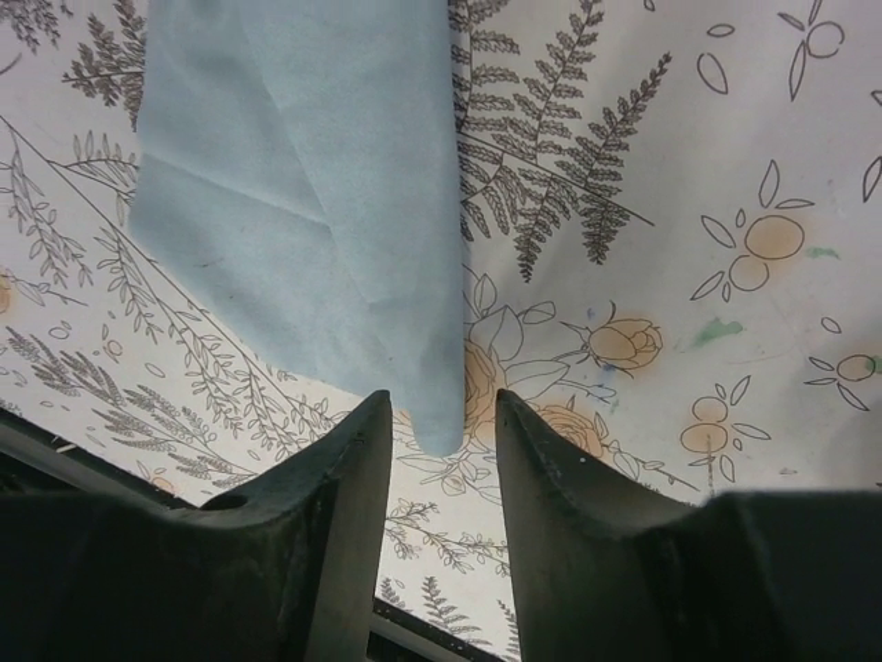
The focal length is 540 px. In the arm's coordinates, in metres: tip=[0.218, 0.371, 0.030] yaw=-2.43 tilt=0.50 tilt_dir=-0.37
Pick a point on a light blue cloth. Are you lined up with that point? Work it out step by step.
Light blue cloth: at (295, 200)
Where the gripper would land: (453, 379)
Offset right in the image ≈ -0.044 m
Offset up in the image ≈ 0.051 m
Image right, in the arm's axes = (cos(yaw), sin(yaw)) = (cos(-2.43), sin(-2.43)) = (-0.757, -0.653)
Image up, in the arm's axes = (-sin(yaw), cos(yaw)) = (0.653, -0.757)
Move = offset right × image right + offset up × image up = -0.044 × (-0.757, -0.653) + 0.051 × (0.653, -0.757) = (0.067, -0.010) m
New position = tip + move = (0.218, 0.371) + (0.067, -0.010) = (0.285, 0.361) m
Distance to move = √(0.067² + (-0.010)²) = 0.068 m
Lined up (within 0.02 m)? 0.068 ≥ 0.02, so no
